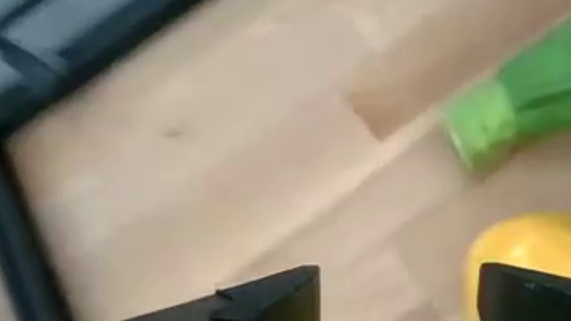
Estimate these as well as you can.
What's the spatial distance between the spot at pixel (495, 229) and the spot at pixel (2, 139)?
A) 592mm
B) 317mm
B
Given the spot at pixel (454, 284) and the spot at pixel (192, 149), return the one farther from the camera.
A) the spot at pixel (192, 149)
B) the spot at pixel (454, 284)
A
What depth would a depth sensor at the camera report for the spot at pixel (495, 229)?
A) 1453mm
B) 203mm
C) 754mm
D) 391mm
B
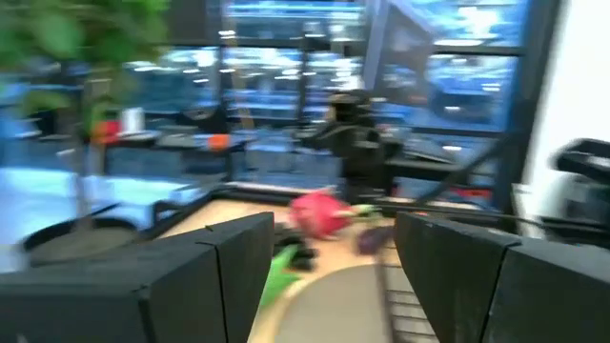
What's the spatial distance between the spot at pixel (508, 240) and the spot at pixel (437, 149)?
A) 2078mm
B) 757mm
C) 1254mm
D) 457mm
C
Given the spot at pixel (548, 225) and the spot at pixel (508, 240), return the one farther from the camera.
A) the spot at pixel (548, 225)
B) the spot at pixel (508, 240)
A
What depth would a depth sensor at the camera report for the spot at pixel (500, 70)?
A) 4823mm
B) 2563mm
C) 1362mm
D) 9075mm
B
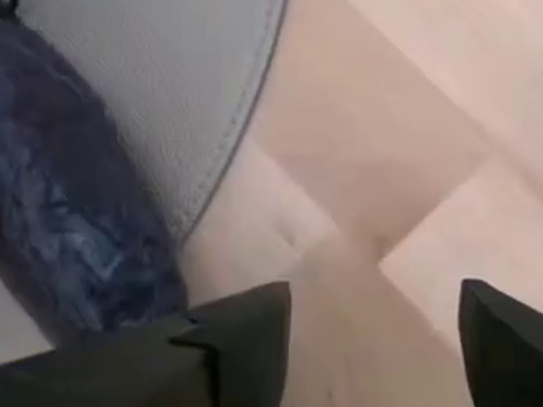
What's the spatial distance between the spot at pixel (132, 142) and the spot at pixel (484, 163)?
A) 46mm
B) 469mm
C) 216mm
D) 99mm
D
Given the spot at pixel (132, 142) and the spot at pixel (500, 297), return the one farther from the camera.
A) the spot at pixel (500, 297)
B) the spot at pixel (132, 142)
B
What depth would a depth sensor at the camera report for the spot at pixel (512, 205)?
A) 278mm
B) 140mm
B
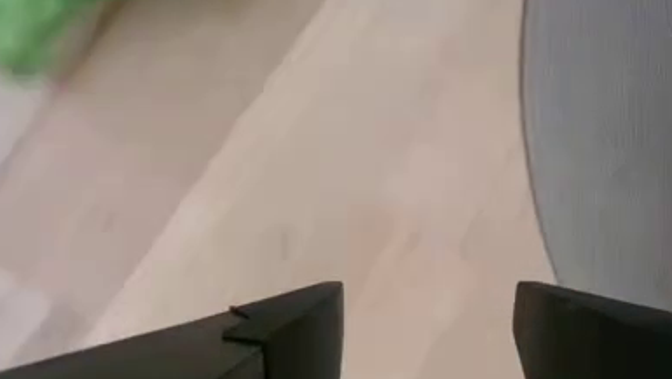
What's the spatial distance between the spot at pixel (128, 199) and the spot at pixel (288, 344)?
A) 136mm
B) 277mm
A
Given the spot at pixel (6, 283) and the spot at pixel (288, 344), return the one farther from the camera.
A) the spot at pixel (288, 344)
B) the spot at pixel (6, 283)
B
What depth would a depth sensor at the camera report for the spot at pixel (327, 301)?
A) 90mm
B) 194mm
A
